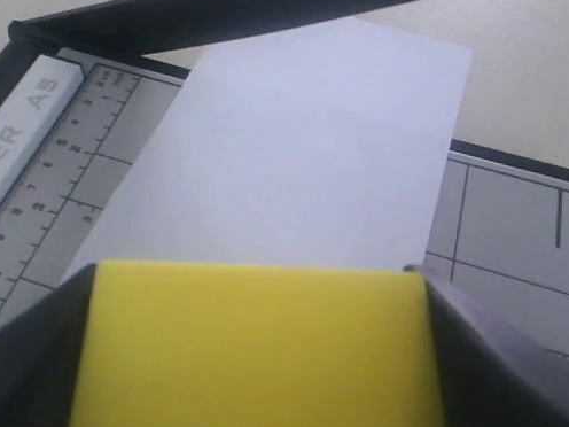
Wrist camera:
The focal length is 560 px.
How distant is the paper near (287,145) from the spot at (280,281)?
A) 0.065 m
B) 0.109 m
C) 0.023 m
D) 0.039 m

B

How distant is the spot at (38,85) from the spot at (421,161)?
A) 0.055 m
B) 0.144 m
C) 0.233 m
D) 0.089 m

B

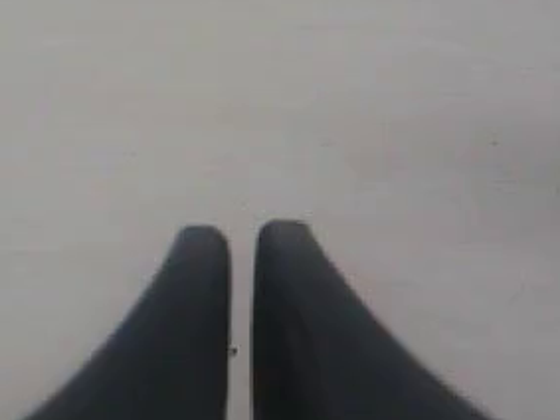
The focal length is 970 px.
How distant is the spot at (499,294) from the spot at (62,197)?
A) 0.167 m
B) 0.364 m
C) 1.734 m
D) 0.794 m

A

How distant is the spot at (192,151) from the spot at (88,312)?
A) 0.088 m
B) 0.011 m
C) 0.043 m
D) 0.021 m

A

